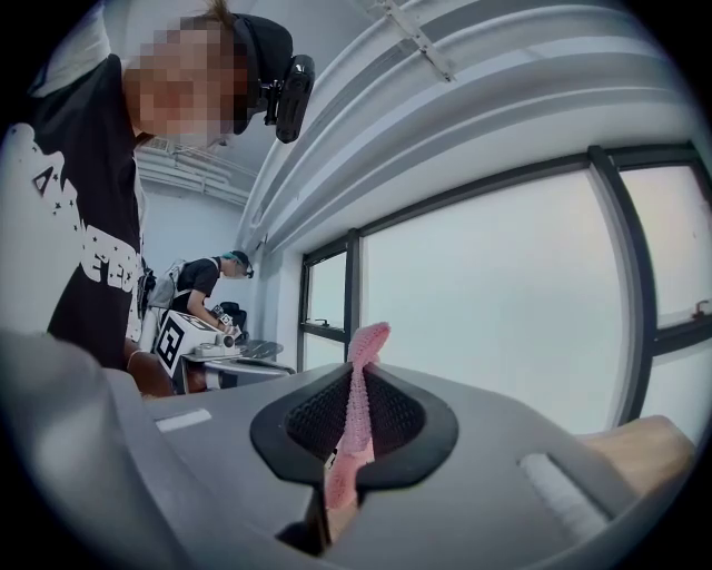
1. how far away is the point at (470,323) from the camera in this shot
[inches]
Looks like 29 in.
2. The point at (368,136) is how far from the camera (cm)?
The point at (368,136) sits about 75 cm away.
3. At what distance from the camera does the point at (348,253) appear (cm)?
About 138 cm.
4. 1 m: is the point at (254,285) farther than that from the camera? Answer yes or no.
yes
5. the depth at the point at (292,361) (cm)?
It's 185 cm away.
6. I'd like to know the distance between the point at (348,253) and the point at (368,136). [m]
0.86 m or so.
